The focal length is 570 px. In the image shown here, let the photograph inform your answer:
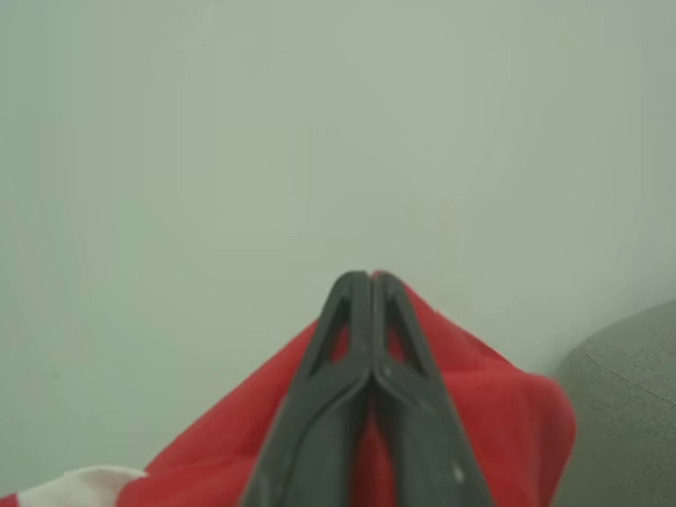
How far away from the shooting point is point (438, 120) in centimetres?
57.8

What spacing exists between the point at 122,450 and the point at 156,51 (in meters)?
0.369

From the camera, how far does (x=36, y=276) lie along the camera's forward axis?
0.488 metres

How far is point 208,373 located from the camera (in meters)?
0.563

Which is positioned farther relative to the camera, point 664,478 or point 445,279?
point 445,279

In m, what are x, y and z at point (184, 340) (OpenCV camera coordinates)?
(-0.145, 0.083, 0.547)

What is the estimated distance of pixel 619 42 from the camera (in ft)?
2.055

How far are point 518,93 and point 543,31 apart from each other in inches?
2.68

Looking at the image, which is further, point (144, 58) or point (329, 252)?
point (329, 252)

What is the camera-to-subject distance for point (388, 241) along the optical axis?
23.51 inches

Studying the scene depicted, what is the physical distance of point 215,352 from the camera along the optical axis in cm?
56.0

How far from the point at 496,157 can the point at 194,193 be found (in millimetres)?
320

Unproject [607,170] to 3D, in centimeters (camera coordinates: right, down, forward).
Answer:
(32.9, -10.1, 67.4)

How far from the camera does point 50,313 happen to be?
19.64 inches

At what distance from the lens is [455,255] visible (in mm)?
629

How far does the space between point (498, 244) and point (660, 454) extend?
269 mm

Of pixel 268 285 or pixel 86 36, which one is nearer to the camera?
pixel 86 36

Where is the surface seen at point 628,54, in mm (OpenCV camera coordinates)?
(335, -229, 635)

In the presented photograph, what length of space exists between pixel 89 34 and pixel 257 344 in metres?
0.312

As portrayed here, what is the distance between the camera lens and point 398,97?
0.556 meters

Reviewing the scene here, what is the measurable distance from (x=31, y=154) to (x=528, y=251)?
51.9 centimetres
